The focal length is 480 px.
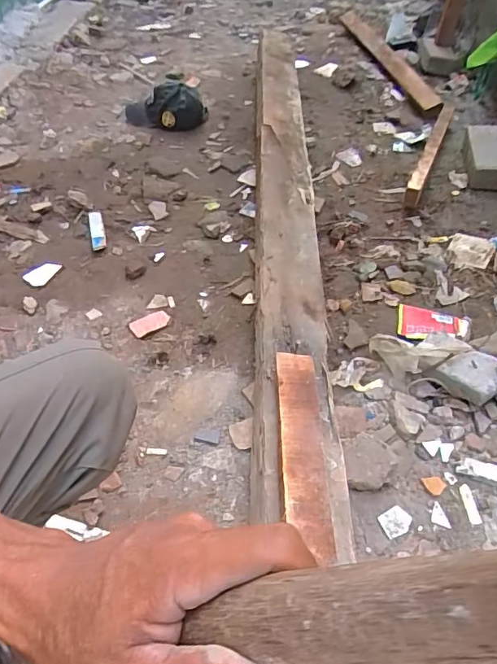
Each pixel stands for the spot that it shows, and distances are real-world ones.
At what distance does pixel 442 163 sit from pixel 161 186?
0.78 metres

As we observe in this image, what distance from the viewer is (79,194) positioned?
1.30 metres

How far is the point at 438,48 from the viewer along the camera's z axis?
184.7 centimetres

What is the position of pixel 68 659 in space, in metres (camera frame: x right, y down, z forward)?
(-0.069, 0.127, 0.182)

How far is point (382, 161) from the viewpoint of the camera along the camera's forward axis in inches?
54.30

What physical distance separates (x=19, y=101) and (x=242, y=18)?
1.29 meters

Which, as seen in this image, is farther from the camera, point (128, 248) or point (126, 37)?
point (126, 37)

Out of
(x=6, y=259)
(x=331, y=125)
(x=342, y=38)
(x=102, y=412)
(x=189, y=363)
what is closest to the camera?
(x=102, y=412)

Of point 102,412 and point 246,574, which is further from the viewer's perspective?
point 102,412

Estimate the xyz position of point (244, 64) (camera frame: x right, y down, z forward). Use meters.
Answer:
(-0.015, -1.070, 1.946)

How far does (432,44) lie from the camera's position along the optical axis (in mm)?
1868

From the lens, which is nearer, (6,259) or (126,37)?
(6,259)

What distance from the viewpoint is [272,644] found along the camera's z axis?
15.0 centimetres

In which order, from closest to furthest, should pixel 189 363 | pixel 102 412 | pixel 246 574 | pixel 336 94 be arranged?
pixel 246 574
pixel 102 412
pixel 189 363
pixel 336 94

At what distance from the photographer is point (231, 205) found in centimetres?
127.3

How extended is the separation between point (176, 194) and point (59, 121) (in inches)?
25.45

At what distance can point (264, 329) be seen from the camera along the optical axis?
0.80 metres

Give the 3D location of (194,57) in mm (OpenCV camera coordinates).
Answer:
(-228, -1167, 2072)

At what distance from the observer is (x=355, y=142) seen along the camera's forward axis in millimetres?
1459

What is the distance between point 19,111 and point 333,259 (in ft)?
4.20

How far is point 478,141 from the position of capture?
1264 mm

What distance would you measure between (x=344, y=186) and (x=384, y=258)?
0.32 meters

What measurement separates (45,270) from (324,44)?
5.448ft
